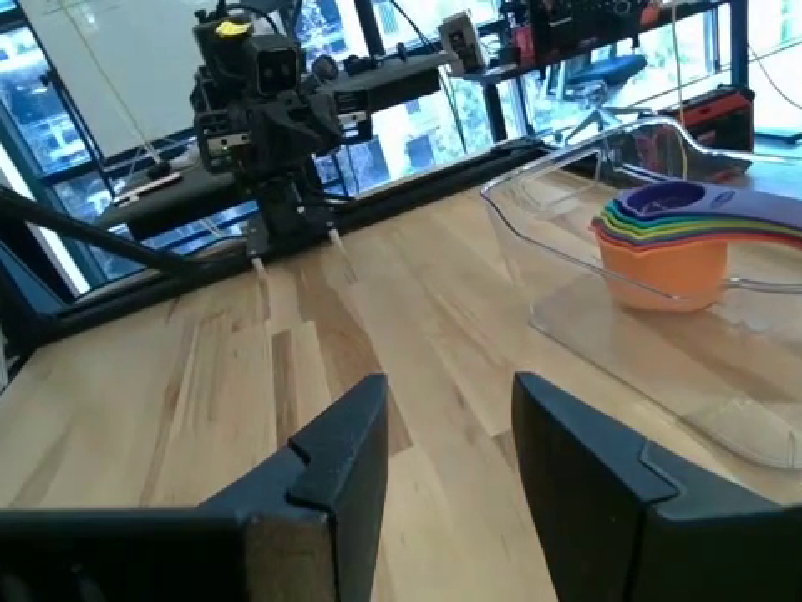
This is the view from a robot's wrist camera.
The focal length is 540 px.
1. how much left or right till im lined up with the handle @ 670,199
(in m) Round it.
0.17 to the right
2. Question for the scene: gripper goes 0.43m ahead in its facing direction — is the handle @ 670,199 still beyond it?
no
